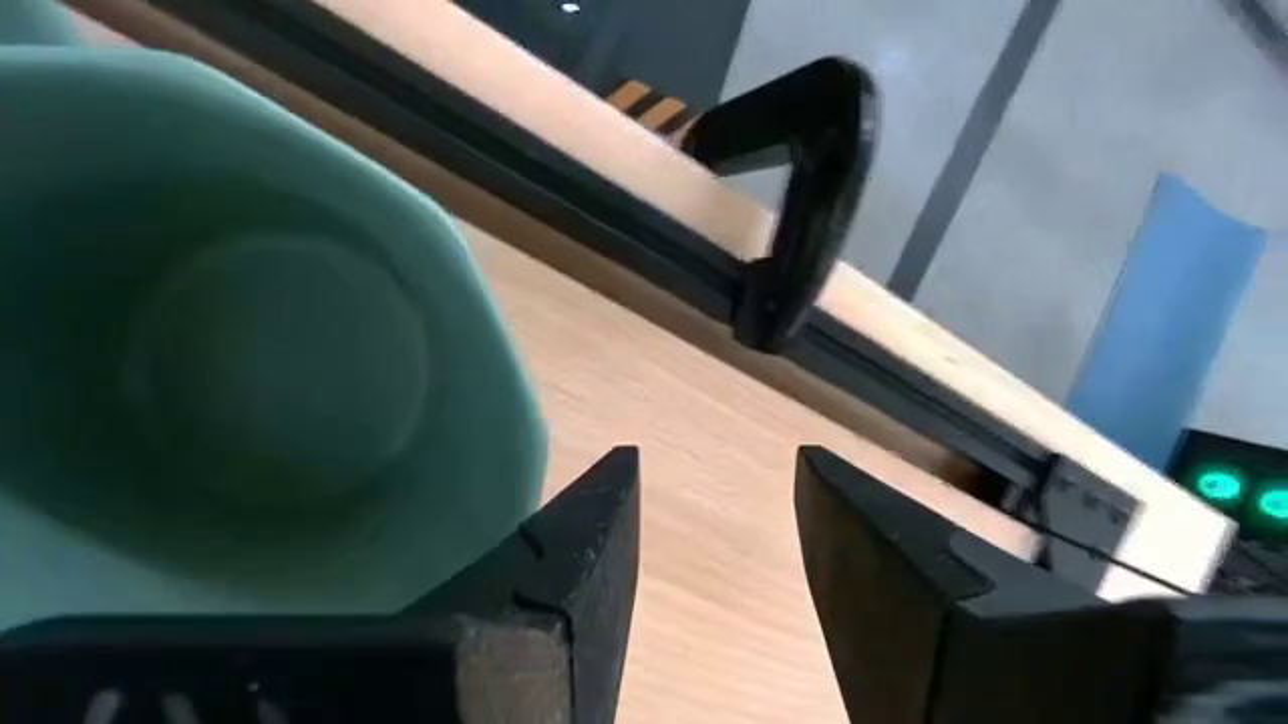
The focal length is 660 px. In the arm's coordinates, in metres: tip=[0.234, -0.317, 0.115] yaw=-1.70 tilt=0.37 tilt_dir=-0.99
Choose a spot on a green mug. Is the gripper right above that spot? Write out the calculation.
Green mug: pixel (274, 429)
Spot straight below the gripper: (613, 397)
Gap right in the picture ≈ -0.083 m
Gap up in the picture ≈ -0.002 m
Picture right, in the arm's axes = (cos(yaw), sin(yaw)) = (cos(-1.70), sin(-1.70)) = (-0.129, -0.992)
Picture up, in the arm's axes = (-sin(yaw), cos(yaw)) = (0.992, -0.129)
Move = gap right × picture right + gap up × picture up = -0.083 × (-0.129, -0.992) + (-0.002) × (0.992, -0.129) = (0.009, 0.083) m
Goal = tip + move = (0.234, -0.317) + (0.009, 0.083) = (0.243, -0.234) m
Distance to move = √(0.009² + 0.083²) = 0.083 m
Lined up (within 0.02 m)? 0.083 ≥ 0.02, so no
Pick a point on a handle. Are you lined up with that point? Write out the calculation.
Handle: pixel (797, 121)
Spot straight below the gripper: (613, 397)
Gap right in the picture ≈ 0.071 m
Gap up in the picture ≈ 0.088 m
Picture right, in the arm's axes = (cos(yaw), sin(yaw)) = (cos(-1.70), sin(-1.70)) = (-0.129, -0.992)
Picture up, in the arm's axes = (-sin(yaw), cos(yaw)) = (0.992, -0.129)
Move = gap right × picture right + gap up × picture up = 0.071 × (-0.129, -0.992) + 0.088 × (0.992, -0.129) = (0.078, -0.082) m
Goal = tip + move = (0.234, -0.317) + (0.078, -0.082) = (0.312, -0.399) m
Distance to move = √(0.078² + (-0.082)²) = 0.113 m
Lined up (within 0.02 m)? 0.113 ≥ 0.02, so no
